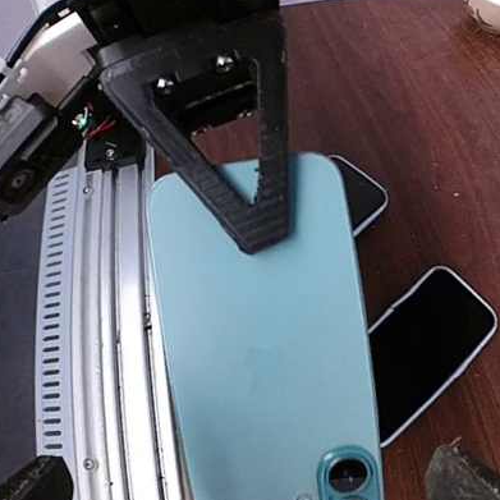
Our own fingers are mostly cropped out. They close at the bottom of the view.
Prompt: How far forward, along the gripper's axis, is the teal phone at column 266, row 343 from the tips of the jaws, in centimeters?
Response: About 5.6 centimeters

